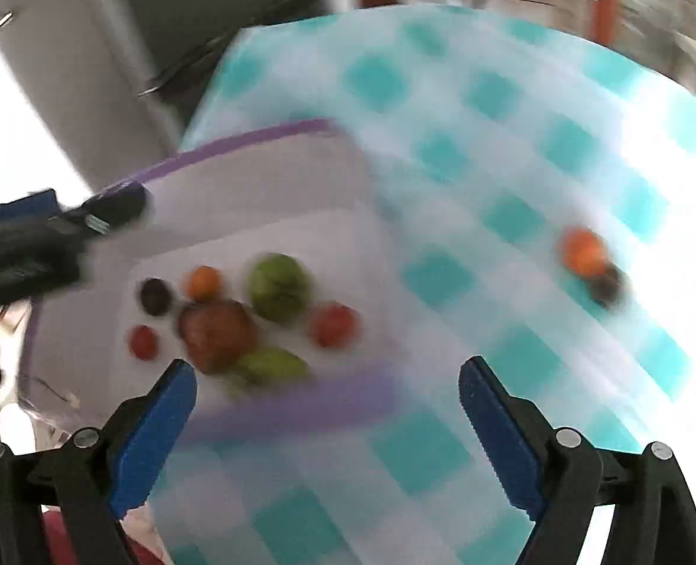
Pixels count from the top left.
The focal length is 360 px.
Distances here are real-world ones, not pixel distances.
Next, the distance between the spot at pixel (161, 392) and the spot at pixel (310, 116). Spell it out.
thirty-two centimetres
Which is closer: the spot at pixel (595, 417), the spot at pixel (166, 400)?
the spot at pixel (166, 400)
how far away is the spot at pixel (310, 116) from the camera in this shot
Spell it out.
thirty-four centimetres
